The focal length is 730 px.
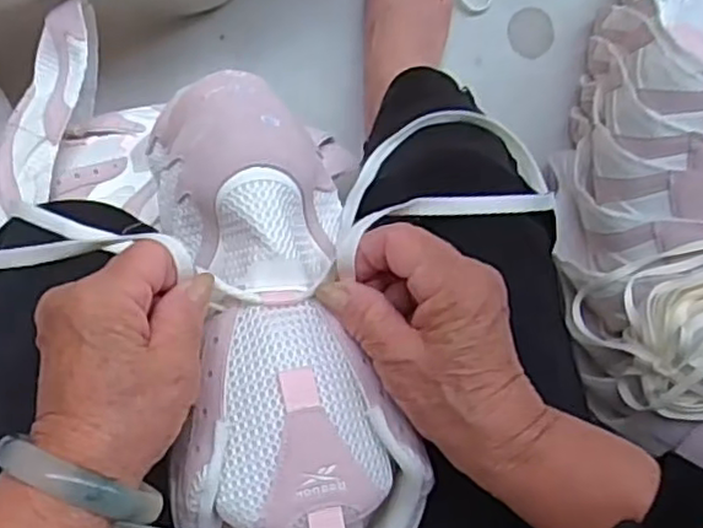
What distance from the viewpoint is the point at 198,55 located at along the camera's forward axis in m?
0.765

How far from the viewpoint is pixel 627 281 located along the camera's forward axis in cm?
64.5

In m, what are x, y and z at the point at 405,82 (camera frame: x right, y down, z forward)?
(0.043, -0.150, 0.653)

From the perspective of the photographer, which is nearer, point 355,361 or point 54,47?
point 355,361

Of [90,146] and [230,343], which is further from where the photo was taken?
[90,146]

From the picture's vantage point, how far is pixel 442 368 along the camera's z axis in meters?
0.300

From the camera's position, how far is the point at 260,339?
32.3 centimetres

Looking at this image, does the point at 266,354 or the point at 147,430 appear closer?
the point at 147,430

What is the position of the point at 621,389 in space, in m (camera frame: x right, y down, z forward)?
(0.231, 0.111, 0.649)

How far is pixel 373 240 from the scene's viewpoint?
32.8 centimetres

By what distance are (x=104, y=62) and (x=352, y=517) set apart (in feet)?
1.965

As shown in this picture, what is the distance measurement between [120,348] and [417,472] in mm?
142

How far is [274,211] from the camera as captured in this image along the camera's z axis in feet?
1.122

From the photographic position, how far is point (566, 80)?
0.791 m

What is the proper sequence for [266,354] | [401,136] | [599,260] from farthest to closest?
[599,260] → [401,136] → [266,354]

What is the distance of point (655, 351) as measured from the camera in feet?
1.952

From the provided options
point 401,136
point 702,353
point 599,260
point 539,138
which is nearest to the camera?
point 401,136

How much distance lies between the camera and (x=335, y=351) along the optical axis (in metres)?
0.330

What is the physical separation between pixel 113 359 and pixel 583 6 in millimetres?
704

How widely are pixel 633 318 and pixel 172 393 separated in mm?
464

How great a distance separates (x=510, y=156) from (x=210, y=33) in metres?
0.405

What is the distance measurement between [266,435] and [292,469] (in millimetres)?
19

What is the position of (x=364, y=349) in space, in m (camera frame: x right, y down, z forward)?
(0.005, 0.039, 0.326)
